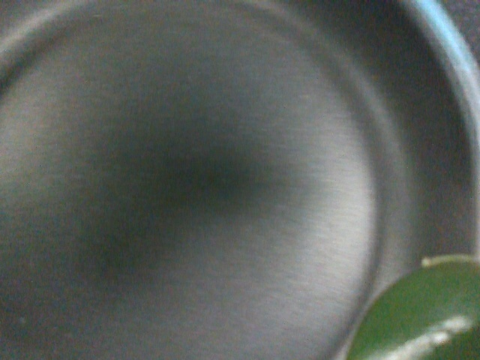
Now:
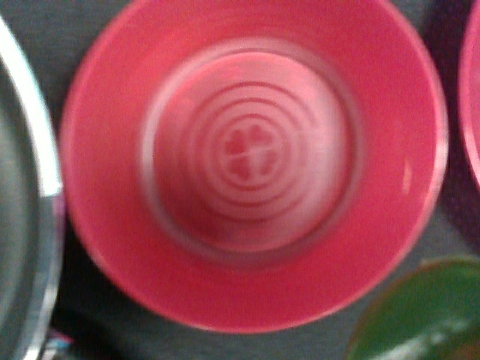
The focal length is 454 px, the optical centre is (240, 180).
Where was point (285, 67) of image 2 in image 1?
out of view
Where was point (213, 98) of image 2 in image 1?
out of view
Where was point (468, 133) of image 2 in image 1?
out of view
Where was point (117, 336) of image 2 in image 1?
out of view
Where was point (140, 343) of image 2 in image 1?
out of view
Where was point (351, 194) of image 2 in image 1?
out of view
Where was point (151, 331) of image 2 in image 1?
out of view
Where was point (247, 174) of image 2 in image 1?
out of view
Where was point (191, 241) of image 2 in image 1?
out of view
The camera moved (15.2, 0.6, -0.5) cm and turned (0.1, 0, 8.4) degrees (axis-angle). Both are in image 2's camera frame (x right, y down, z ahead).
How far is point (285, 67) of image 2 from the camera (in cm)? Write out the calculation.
In image 1: out of view, so can't triangulate
Depth: about 18.7 cm
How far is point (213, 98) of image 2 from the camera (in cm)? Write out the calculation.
In image 1: out of view, so can't triangulate
Depth: about 18.9 cm
